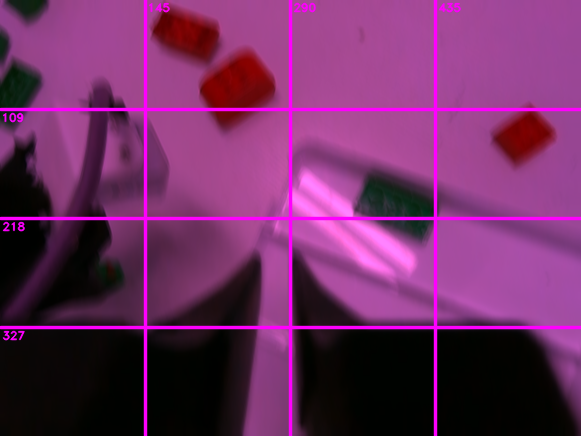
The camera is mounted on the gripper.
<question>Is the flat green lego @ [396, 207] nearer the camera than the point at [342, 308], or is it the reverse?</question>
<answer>The point at [342, 308]</answer>
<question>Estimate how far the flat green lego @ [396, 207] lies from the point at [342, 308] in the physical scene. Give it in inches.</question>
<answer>~8.6 in</answer>
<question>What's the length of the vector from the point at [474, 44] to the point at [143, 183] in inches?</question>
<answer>~12.2 in</answer>
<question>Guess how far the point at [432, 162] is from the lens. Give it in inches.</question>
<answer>~12.1 in</answer>
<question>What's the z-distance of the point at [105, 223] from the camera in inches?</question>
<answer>~8.2 in</answer>
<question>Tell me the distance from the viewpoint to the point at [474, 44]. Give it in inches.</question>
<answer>~12.5 in</answer>
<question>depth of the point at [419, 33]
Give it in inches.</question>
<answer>~12.8 in</answer>
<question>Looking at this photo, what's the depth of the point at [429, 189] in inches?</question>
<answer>~11.1 in</answer>
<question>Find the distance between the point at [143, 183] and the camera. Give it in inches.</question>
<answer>~7.0 in</answer>
